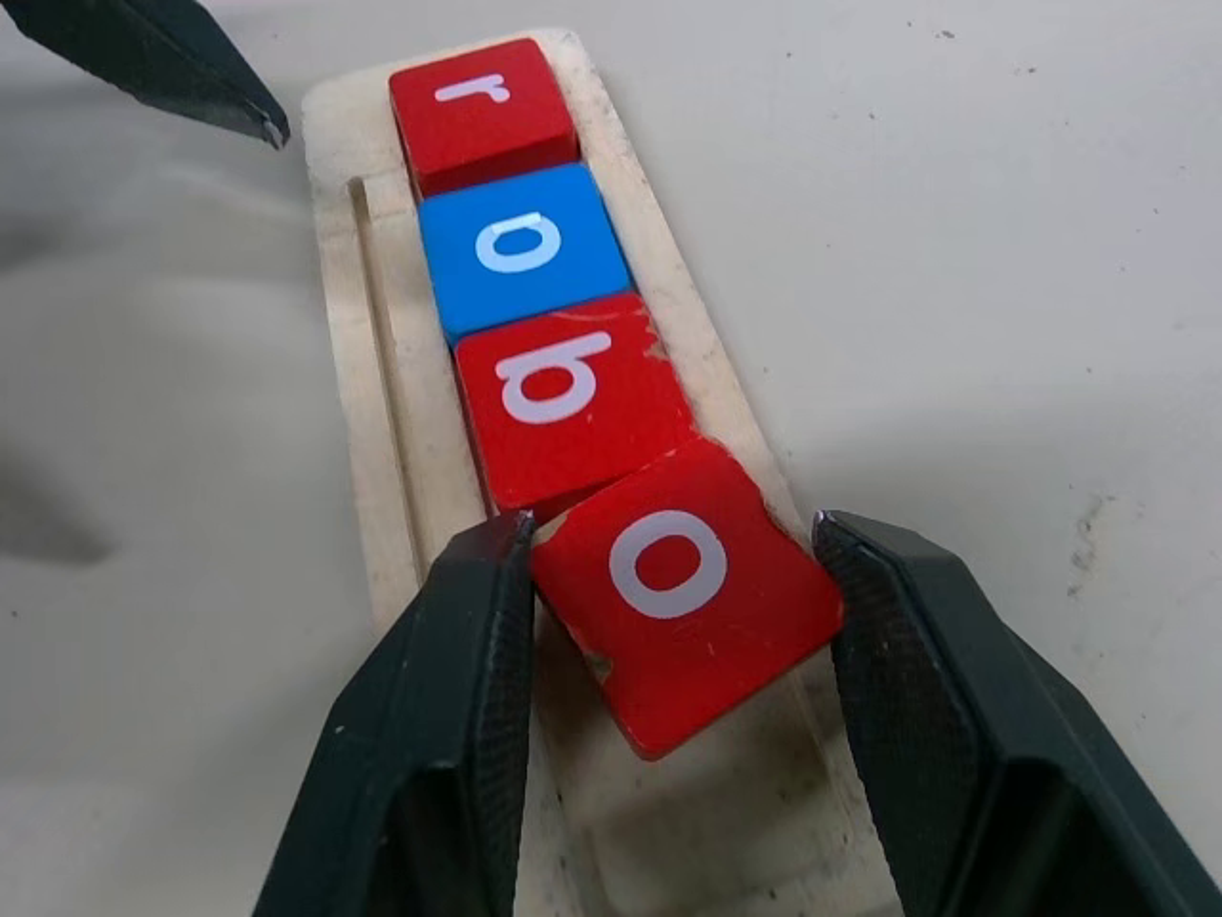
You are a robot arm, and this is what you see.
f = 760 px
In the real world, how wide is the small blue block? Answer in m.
0.031 meters
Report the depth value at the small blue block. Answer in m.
0.125 meters
